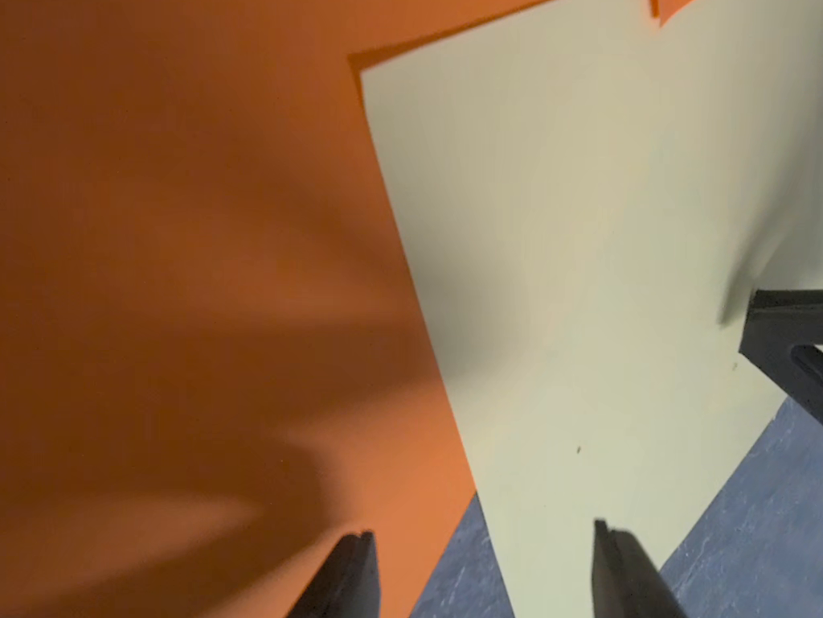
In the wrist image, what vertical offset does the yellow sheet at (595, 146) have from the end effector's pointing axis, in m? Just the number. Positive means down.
-0.053
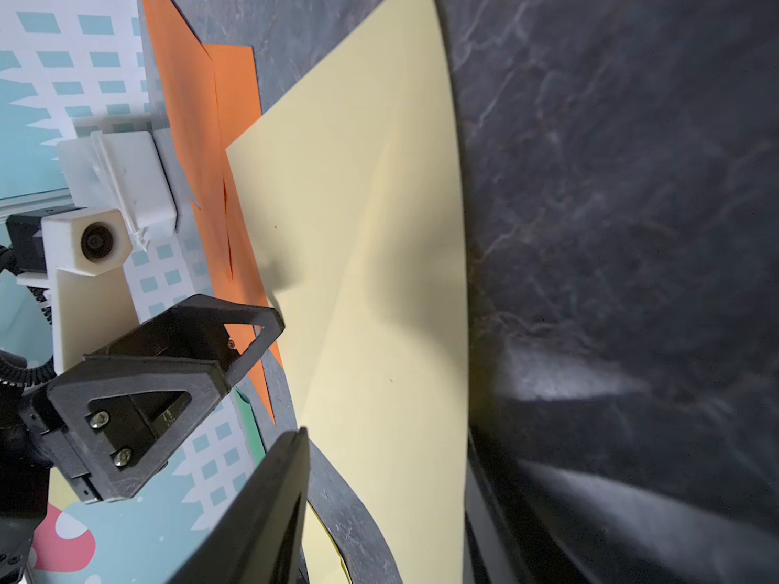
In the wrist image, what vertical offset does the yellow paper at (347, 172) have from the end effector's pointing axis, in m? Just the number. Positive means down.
-0.062
